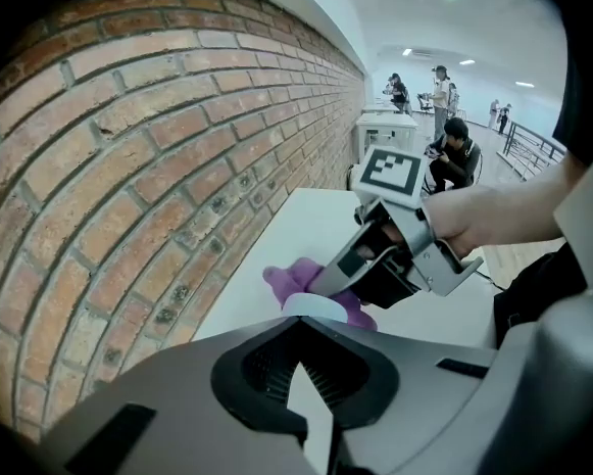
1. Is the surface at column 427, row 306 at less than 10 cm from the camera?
No
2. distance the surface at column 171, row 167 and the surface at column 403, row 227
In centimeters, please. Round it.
~34 cm
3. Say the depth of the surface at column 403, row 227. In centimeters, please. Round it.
It's 11 cm away.
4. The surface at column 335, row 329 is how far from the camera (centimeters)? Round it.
8 cm from the camera.
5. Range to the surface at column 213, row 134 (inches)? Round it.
Depth: 10 in.
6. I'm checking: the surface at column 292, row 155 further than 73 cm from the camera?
No
